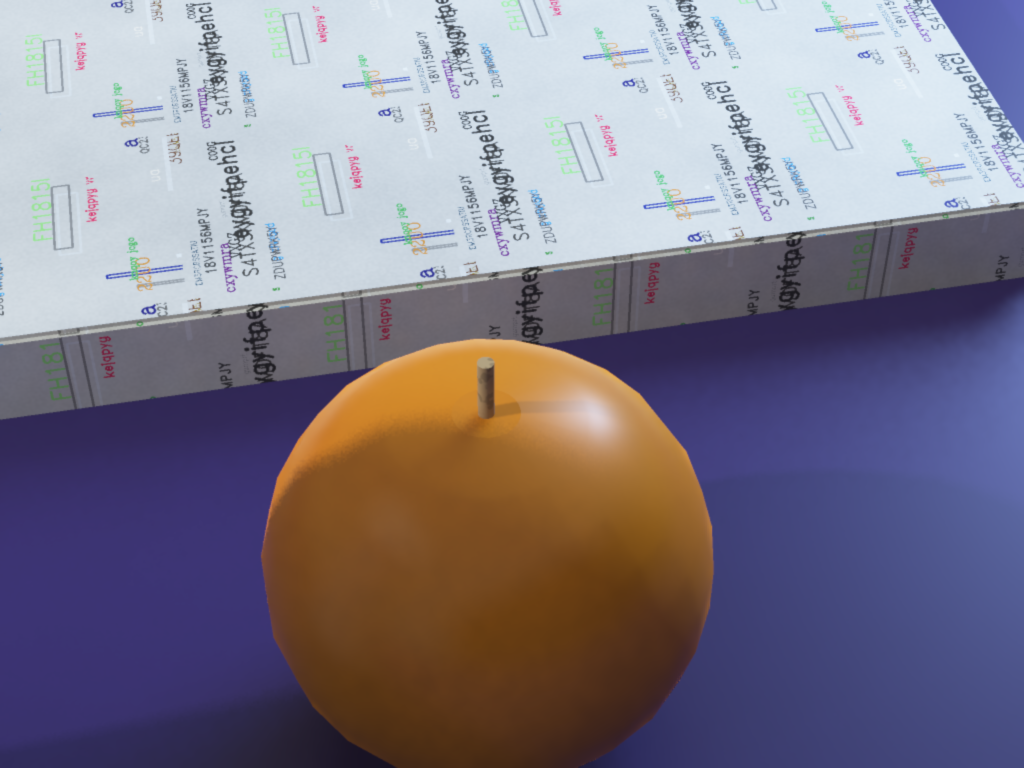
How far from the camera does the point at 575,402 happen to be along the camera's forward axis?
28.8 cm

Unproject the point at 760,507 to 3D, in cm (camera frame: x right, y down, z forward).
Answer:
(4.6, 2.3, 35.9)

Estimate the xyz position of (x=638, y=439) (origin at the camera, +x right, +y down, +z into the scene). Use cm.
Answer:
(1.9, 0.8, 28.9)

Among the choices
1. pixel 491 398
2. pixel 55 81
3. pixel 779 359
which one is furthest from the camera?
pixel 55 81

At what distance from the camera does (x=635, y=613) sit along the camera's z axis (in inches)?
11.00

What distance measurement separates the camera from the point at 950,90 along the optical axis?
1.379 feet

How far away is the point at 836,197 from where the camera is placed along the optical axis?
393 mm

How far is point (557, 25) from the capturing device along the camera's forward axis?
1.438ft

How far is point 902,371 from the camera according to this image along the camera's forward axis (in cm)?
38.5

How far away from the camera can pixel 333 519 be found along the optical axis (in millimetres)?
281

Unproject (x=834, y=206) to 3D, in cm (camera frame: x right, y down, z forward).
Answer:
(6.5, -3.6, 39.1)

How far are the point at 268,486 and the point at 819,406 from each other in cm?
10.8

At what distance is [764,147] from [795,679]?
0.125m

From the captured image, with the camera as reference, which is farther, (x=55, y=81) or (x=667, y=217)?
(x=55, y=81)

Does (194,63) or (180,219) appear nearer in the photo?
(180,219)

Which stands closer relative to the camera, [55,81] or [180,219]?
[180,219]

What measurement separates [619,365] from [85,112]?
129mm

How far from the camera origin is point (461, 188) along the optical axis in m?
0.396

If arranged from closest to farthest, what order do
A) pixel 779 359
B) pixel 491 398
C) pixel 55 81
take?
pixel 491 398 → pixel 779 359 → pixel 55 81

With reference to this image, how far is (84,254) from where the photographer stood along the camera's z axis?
380 millimetres

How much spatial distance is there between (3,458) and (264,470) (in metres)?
0.050

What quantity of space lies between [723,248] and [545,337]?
0.131 feet

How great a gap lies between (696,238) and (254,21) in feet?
0.402
